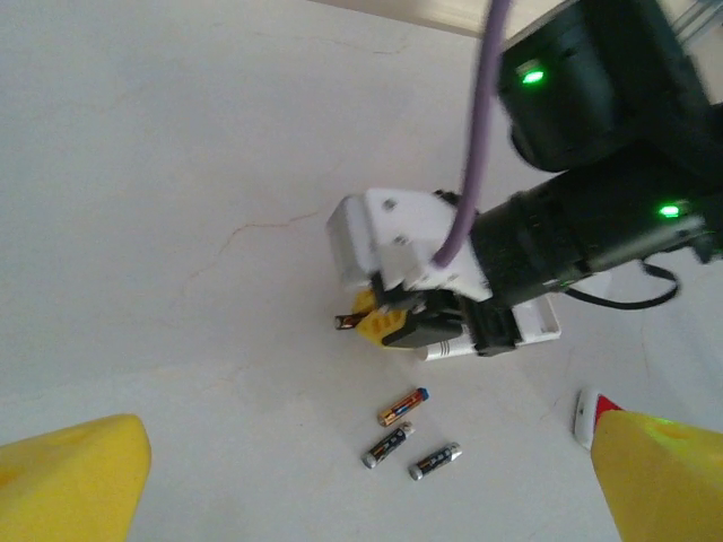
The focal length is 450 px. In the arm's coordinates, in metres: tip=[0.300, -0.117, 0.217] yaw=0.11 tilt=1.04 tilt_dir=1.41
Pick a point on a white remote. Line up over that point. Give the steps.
White remote: pixel (531, 322)
Where the gripper would land: (224, 495)
Gap right in the image ≈ 0.243 m
Gap up in the image ≈ 0.143 m
Image right, in the arm's axes = (cos(yaw), sin(yaw)) = (cos(0.11), sin(0.11)) = (0.994, 0.110)
Image up, in the arm's axes = (-sin(yaw), cos(yaw)) = (-0.110, 0.994)
Move = gap right × image right + gap up × image up = 0.243 × (0.994, 0.110) + 0.143 × (-0.110, 0.994) = (0.226, 0.169) m
Target = tip + move = (0.300, -0.117) + (0.226, 0.169) = (0.526, 0.052) m
Length of the move = √(0.226² + 0.169²) = 0.282 m
Already lined up (within 0.02 m)? 0.282 ≥ 0.02, so no
